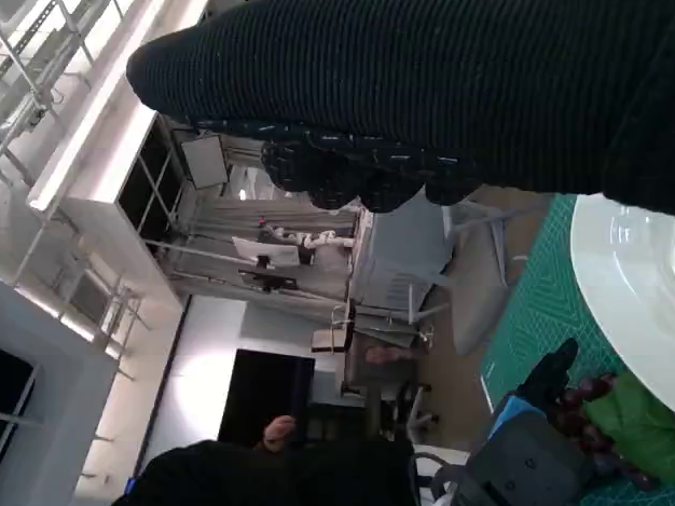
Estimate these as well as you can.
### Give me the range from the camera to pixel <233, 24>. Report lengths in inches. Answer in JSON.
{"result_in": 3}

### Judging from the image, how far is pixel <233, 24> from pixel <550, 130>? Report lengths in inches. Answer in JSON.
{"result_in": 2}

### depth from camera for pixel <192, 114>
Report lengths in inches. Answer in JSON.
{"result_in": 3}

